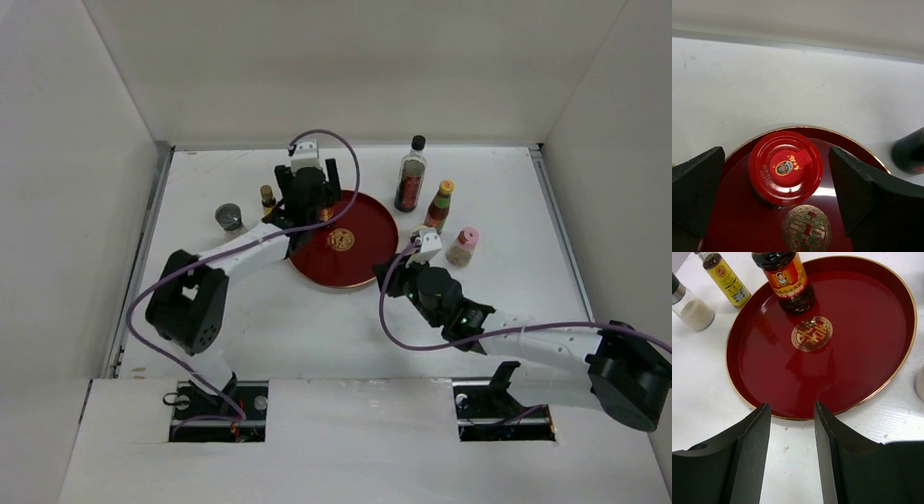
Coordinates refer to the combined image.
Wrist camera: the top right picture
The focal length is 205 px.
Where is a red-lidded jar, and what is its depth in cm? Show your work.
Position in the image: (786, 168)
Edges: (779, 131), (791, 204)
Apparent span = sqrt((791 - 779)**2 + (204 - 131)**2) = 74 px
Real span ~ 6.5 cm
Distance = focal length * real span / apparent span = 205 * 6.5 / 74 = 18.0 cm
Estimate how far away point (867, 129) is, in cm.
36.4
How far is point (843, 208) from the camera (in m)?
0.12
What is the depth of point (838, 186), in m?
0.13
